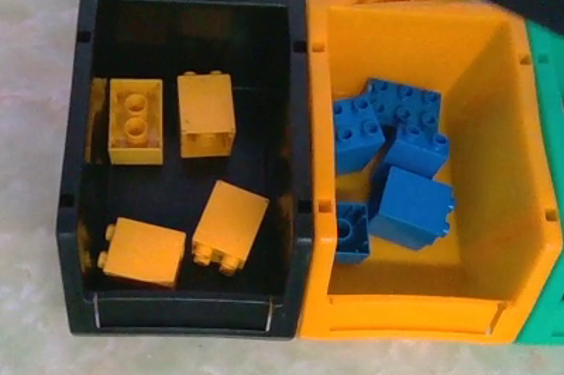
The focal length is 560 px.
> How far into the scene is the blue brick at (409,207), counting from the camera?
About 31.4 centimeters.
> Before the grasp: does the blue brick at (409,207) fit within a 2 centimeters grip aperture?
No
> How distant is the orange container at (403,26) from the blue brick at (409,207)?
Straight line: 10.0 centimeters.
